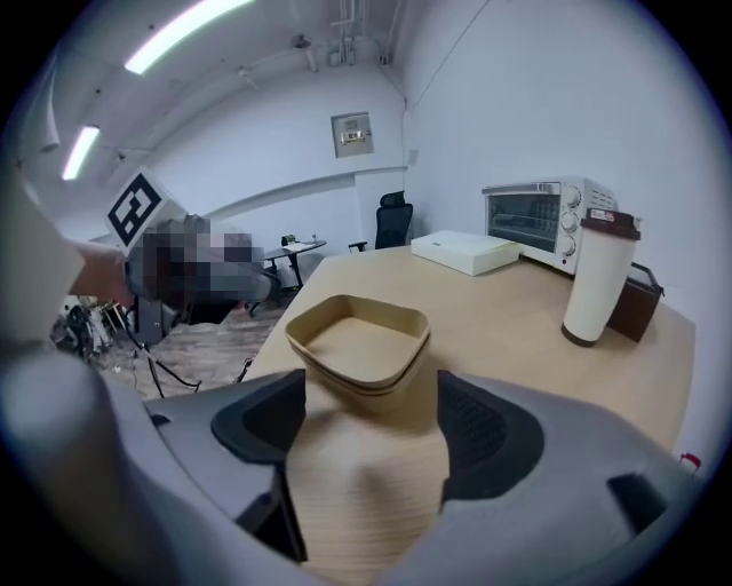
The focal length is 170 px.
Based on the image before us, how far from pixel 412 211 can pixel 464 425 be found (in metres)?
1.893

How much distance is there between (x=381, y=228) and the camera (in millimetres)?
2008

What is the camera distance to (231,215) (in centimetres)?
203.1

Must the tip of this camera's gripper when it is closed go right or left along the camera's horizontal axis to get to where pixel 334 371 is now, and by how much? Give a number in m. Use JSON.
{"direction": "left", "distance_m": 0.023}

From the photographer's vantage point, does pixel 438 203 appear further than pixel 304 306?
Yes

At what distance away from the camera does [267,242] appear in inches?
87.83

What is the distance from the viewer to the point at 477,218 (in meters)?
1.011

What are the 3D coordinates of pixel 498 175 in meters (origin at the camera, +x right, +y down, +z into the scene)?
(0.720, -0.620, 0.719)

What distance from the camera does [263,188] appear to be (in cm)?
189.3

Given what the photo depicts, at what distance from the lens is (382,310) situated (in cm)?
24.0

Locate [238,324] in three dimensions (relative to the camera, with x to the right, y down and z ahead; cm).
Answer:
(-163.5, 46.4, 187.0)

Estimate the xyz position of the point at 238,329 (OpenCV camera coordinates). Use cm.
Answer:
(-156.3, 49.9, 178.1)

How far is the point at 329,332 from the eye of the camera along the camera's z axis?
0.253m

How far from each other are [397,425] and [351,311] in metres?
0.176

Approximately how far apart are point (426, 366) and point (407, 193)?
7.668 feet

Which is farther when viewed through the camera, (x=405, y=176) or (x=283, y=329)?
(x=405, y=176)

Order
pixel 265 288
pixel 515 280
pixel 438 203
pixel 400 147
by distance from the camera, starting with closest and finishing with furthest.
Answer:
1. pixel 265 288
2. pixel 515 280
3. pixel 438 203
4. pixel 400 147

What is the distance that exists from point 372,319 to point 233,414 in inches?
8.86

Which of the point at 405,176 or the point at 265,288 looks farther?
the point at 405,176

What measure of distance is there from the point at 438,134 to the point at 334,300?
69.31 inches

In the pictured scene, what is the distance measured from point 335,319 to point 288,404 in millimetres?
212

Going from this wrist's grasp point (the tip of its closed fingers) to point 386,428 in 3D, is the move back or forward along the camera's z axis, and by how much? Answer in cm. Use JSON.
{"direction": "forward", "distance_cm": 3.4}

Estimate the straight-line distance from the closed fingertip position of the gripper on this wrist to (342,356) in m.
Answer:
0.107

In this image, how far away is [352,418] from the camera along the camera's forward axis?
15.5 cm

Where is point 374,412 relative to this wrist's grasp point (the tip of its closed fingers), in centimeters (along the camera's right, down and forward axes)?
(1.4, 7.7, 5.1)

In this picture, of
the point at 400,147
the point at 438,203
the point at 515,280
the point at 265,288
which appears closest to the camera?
the point at 265,288

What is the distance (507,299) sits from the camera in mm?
301
